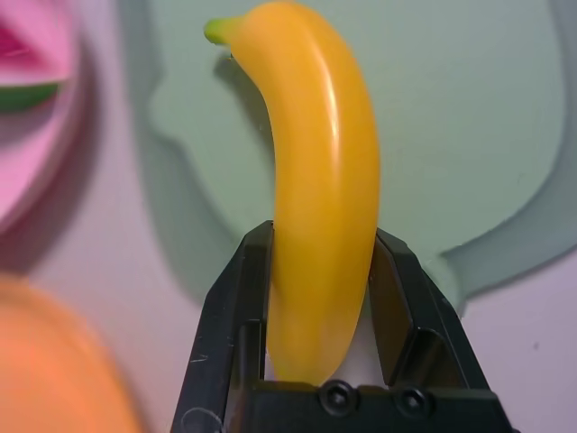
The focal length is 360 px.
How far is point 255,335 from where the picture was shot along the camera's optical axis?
8.1 centimetres

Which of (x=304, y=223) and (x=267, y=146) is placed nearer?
(x=304, y=223)

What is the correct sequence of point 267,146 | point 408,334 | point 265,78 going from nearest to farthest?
point 408,334, point 265,78, point 267,146

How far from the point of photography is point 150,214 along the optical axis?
0.604 ft

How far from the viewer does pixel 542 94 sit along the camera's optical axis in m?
0.148

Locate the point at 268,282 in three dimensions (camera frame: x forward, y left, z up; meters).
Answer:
(0.094, 0.005, -0.017)

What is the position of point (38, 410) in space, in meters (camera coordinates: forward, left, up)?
(0.171, 0.121, -0.093)

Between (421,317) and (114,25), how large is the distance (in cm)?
23.1

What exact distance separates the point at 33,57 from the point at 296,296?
19.7 cm

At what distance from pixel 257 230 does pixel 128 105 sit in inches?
5.16

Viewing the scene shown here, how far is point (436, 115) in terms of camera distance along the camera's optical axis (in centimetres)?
15.7

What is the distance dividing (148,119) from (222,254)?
0.087 m

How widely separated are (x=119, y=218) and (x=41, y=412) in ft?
0.327

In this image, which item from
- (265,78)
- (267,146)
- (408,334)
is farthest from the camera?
(267,146)

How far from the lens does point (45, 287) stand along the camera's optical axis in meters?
0.191

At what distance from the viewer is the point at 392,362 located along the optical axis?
0.093m

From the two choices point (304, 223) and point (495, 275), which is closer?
point (304, 223)

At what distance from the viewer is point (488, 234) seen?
14.5cm

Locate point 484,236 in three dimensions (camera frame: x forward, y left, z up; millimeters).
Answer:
(146, -81, -7)

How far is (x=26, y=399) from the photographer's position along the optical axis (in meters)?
0.174

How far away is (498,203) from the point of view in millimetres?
146

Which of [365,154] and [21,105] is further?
[21,105]

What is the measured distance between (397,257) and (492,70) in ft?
0.352
